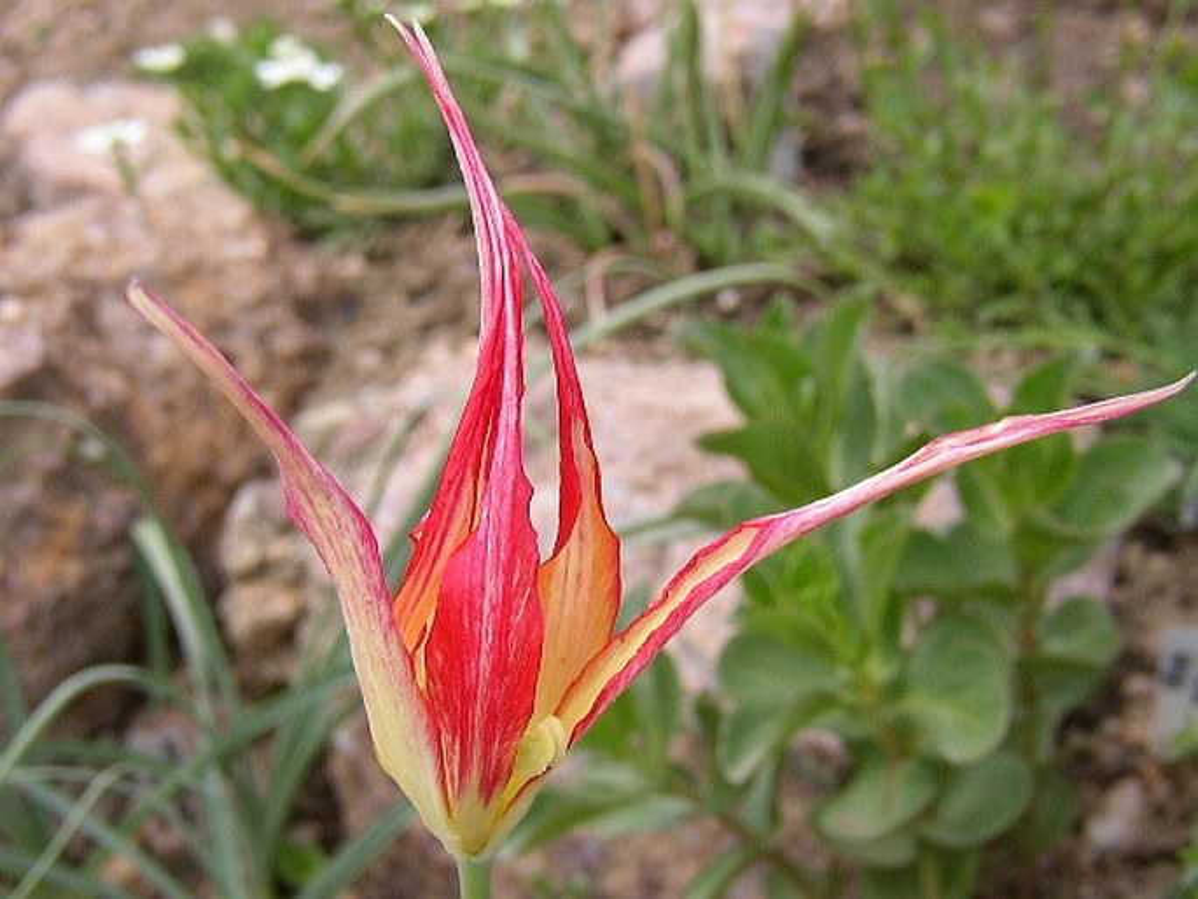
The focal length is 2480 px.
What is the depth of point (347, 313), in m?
0.702
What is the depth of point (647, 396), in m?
0.589
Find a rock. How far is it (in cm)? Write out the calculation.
Position in the image: (401, 481)
Endpoints: (222, 604), (726, 401)
Span in pixels = √((726 − 222)² + (604 − 401)²) = 543 px
Real span ≈ 13.0 cm
Distance from the camera = focal length × real span / span in pixels = 2480 × 13.0 / 543 = 59.4 cm
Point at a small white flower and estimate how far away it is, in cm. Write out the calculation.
Position in the image: (294, 67)
Endpoints: (254, 63), (343, 74)
Span in pixels = √((343 − 254)² + (74 − 63)²) = 90 px
Real span ≈ 2.7 cm
Distance from the camera = focal length × real span / span in pixels = 2480 × 2.7 / 90 = 74.4 cm
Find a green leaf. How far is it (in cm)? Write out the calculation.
Position in the image: (595, 815)
Endpoints: (504, 842), (689, 803)
Span in pixels = √((689 − 504)² + (842 − 803)²) = 189 px
Real span ≈ 3.4 cm
Distance from the camera = focal length × real span / span in pixels = 2480 × 3.4 / 189 = 44.6 cm
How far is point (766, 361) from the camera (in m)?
0.451
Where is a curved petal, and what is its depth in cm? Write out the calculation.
Position in the image: (497, 530)
Endpoints: (420, 34), (483, 845)
Span in pixels = √((483 − 420)² + (845 − 34)²) = 813 px
Real span ≈ 9.3 cm
Distance from the camera = focal length × real span / span in pixels = 2480 × 9.3 / 813 = 28.4 cm
